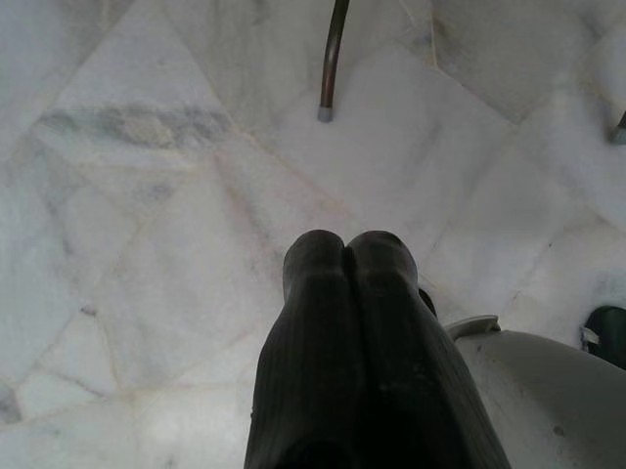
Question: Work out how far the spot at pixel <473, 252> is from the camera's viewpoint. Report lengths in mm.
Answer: 603 millimetres.

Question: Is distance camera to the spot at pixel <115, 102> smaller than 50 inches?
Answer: Yes.

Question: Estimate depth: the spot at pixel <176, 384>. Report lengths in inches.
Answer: 25.6 inches.

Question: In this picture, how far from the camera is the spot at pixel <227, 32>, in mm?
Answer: 679 millimetres.

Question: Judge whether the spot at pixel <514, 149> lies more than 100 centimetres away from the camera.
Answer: No.

